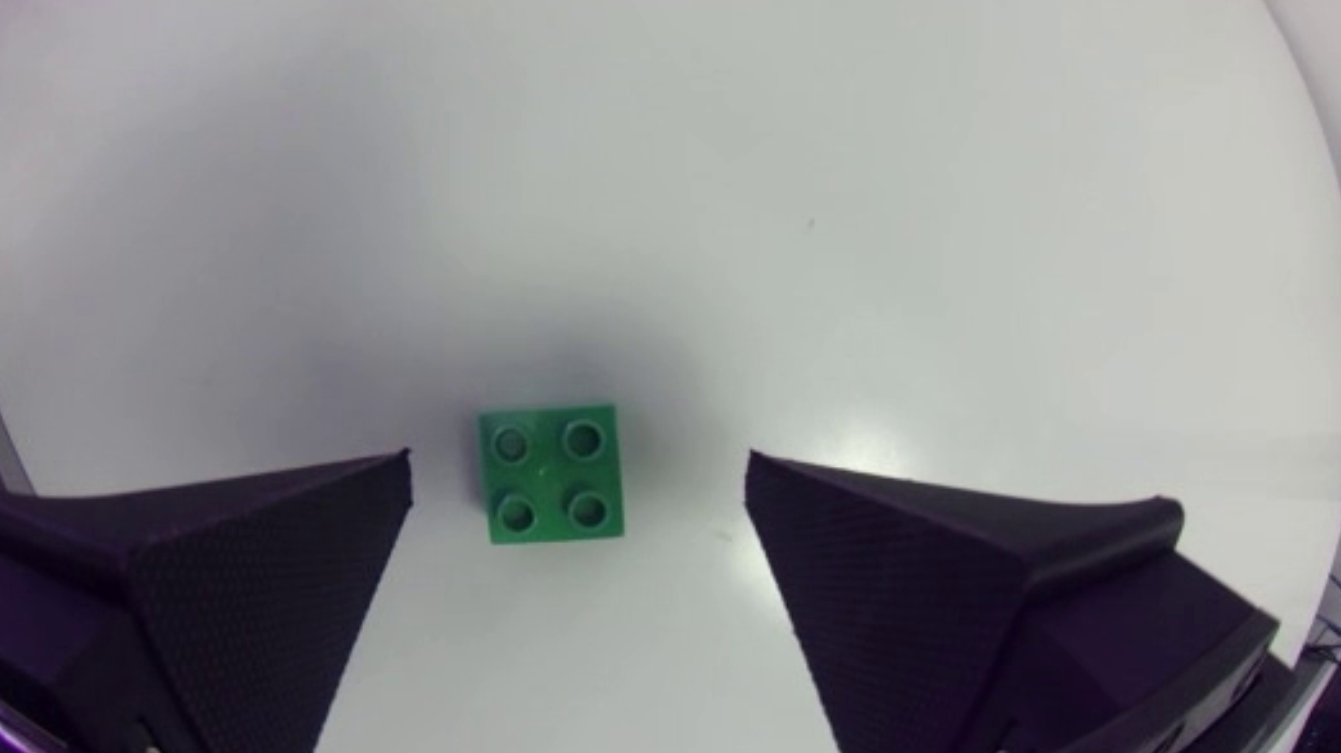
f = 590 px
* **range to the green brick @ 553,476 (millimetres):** 131
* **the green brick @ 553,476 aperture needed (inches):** 1.3
